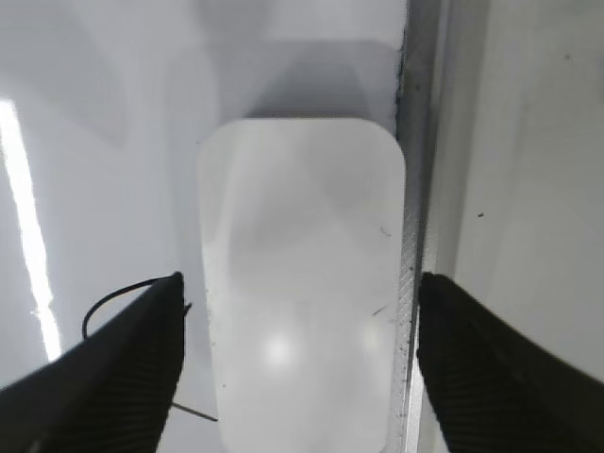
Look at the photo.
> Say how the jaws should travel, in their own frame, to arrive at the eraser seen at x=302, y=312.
0.001m to the right, then 0.020m down, then 0.023m forward.
